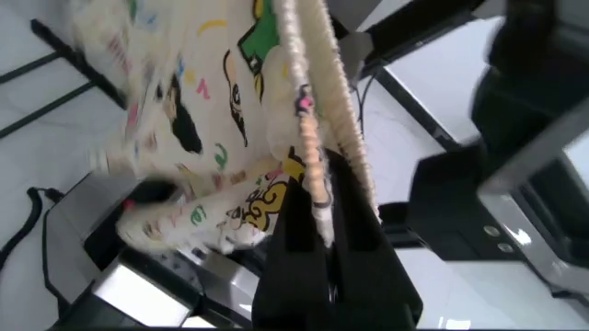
**How far apart are the spot at pixel [89, 114] and the spot at pixel [74, 149] in real space, point to point in millimeters?**
About 135 millimetres, straight-line.

**Between the spot at pixel [74, 121] and the spot at pixel [43, 303], which is further from where the shot was taken?**
The farther one is the spot at pixel [74, 121].

**Now determine: the spot at pixel [31, 212] or the spot at pixel [37, 27], which is farther from the camera?**
The spot at pixel [37, 27], I'd say.

